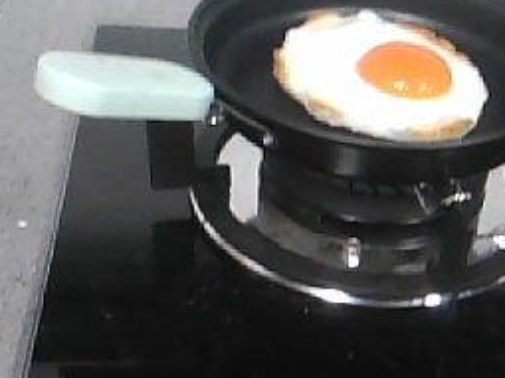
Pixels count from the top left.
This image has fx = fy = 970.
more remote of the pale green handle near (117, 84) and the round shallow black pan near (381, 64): The round shallow black pan.
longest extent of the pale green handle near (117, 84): 2.5in.
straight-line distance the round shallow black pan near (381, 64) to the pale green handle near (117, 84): 5.5in.
